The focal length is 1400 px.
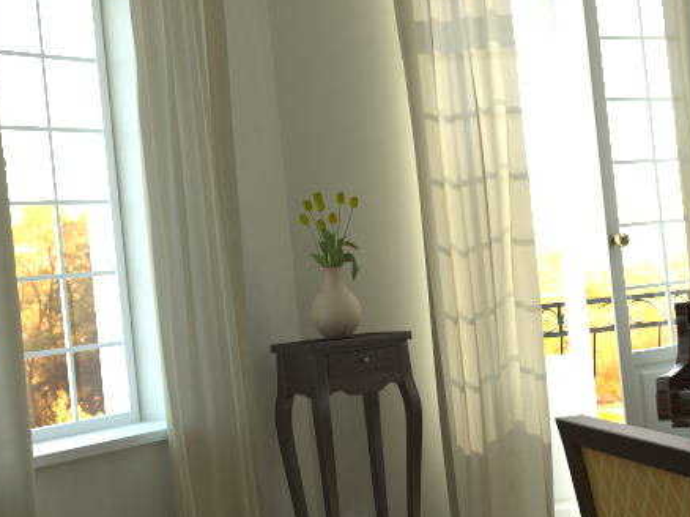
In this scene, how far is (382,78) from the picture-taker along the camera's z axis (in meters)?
6.24

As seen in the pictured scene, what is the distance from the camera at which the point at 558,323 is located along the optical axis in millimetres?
6683

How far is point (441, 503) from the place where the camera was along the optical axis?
6231mm

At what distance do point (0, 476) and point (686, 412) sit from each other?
2.37 metres

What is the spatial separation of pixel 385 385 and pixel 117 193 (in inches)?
53.4

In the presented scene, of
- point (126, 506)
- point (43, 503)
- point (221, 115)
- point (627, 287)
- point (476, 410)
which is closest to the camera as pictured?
point (43, 503)

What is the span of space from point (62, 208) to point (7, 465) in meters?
1.37

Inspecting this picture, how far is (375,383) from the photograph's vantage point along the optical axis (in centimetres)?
574

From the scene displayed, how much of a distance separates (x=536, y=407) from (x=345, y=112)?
5.06 feet

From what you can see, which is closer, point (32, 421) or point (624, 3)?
point (32, 421)

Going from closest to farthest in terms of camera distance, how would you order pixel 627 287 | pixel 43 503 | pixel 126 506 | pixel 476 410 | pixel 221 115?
pixel 43 503 → pixel 126 506 → pixel 221 115 → pixel 476 410 → pixel 627 287

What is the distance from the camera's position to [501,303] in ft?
20.3

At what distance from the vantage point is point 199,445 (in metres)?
5.34

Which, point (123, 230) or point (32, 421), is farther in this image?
point (123, 230)

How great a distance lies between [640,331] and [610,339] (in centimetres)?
750

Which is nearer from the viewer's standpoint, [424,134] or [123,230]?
[123,230]

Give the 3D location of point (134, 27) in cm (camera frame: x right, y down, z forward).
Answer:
(-78, -86, 517)

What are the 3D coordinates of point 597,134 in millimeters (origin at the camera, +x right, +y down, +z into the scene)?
(1143, -560, 6391)

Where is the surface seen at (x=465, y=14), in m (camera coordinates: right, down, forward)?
(0.53, -1.07, 6.16)

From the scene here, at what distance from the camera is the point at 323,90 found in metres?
6.19

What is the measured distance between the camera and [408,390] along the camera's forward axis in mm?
5820

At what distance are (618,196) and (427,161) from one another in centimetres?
97

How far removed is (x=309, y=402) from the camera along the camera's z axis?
6.14 metres
